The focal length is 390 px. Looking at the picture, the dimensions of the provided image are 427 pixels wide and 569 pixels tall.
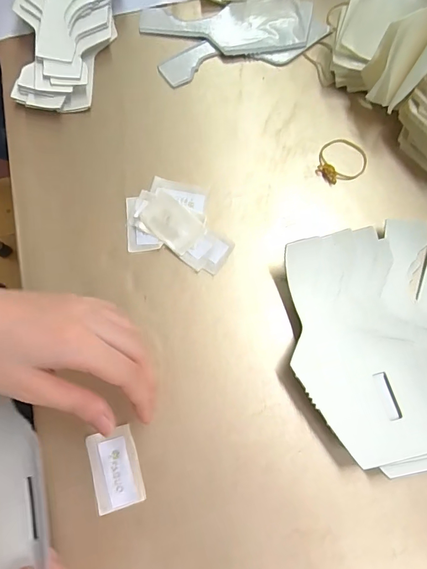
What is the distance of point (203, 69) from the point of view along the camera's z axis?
0.400 meters

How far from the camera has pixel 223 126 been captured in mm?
374

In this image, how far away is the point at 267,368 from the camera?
0.316 metres

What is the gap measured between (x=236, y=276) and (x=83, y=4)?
0.311 meters

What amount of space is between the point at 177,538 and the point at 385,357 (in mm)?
203

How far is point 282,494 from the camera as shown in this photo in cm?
28.4

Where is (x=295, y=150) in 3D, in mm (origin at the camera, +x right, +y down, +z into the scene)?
(78, -129, 373)

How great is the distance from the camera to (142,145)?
1.216 ft

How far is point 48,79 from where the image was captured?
0.370 m

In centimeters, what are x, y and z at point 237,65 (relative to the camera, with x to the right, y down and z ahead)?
(2.5, -22.7, 40.1)

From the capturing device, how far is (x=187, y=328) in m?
0.325

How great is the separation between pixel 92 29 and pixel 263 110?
0.190 m

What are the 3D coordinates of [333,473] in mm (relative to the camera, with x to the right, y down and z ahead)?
(90, 142, 292)

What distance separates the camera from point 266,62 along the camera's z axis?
1.315 ft

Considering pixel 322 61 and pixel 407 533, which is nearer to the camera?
pixel 407 533

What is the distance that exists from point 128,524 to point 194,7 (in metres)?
0.497

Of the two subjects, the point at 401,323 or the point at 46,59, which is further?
the point at 46,59

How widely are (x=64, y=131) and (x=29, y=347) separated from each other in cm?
25.3

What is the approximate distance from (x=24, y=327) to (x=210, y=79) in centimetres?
31.2

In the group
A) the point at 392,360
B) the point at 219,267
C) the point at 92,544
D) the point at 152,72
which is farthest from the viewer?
the point at 152,72

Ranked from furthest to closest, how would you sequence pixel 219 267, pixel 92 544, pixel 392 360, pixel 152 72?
pixel 152 72, pixel 219 267, pixel 392 360, pixel 92 544

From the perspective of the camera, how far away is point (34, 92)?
0.372 metres

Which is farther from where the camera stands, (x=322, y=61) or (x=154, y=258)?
(x=322, y=61)
